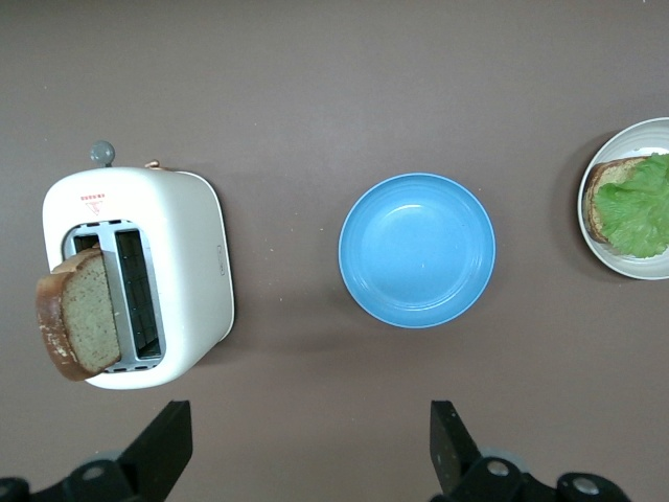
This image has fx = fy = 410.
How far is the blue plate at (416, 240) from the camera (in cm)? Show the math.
Actual size ≈ 19.8 cm
Edge pixels: (361, 306), (471, 196)
Size in the image = √((471 - 361)² + (306 - 196)²) = 156 px
Depth = focal length · actual size / size in the image = 410 · 19.8 / 156 = 52.0 cm
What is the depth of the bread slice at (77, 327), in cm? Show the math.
Actual size ≈ 10.4 cm
Edge pixels: (65, 260), (87, 377)
Size in the image = √((87 - 65)² + (377 - 260)²) = 119 px
Depth = focal length · actual size / size in the image = 410 · 10.4 / 119 = 35.8 cm
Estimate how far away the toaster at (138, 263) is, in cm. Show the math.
Actual size ≈ 21.5 cm
Edge pixels: (124, 167), (157, 384)
Size in the image = √((157 - 124)² + (384 - 167)²) = 219 px
Depth = focal length · actual size / size in the image = 410 · 21.5 / 219 = 40.3 cm
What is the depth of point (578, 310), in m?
0.543
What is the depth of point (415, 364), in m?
0.560
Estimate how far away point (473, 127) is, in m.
0.516
